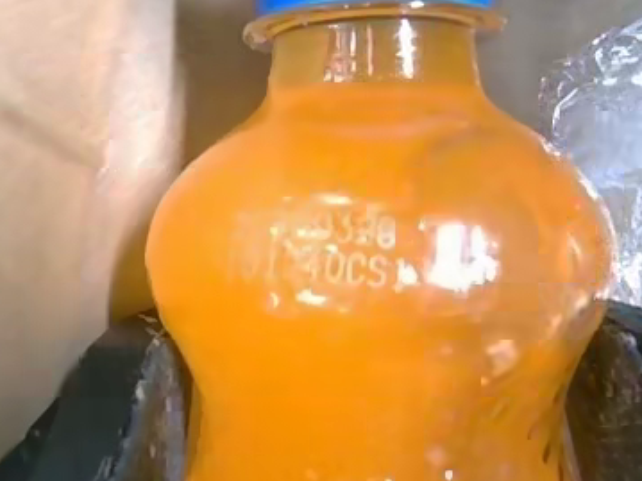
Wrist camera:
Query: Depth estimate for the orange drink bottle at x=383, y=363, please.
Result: approx. 7.5 cm
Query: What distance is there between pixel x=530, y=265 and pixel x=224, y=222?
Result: approx. 3.3 cm
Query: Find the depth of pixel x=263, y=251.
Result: approx. 7.5 cm
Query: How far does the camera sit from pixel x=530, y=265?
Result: approx. 7.6 cm
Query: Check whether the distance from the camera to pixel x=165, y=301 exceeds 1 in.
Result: yes
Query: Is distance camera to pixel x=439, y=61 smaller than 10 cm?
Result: yes
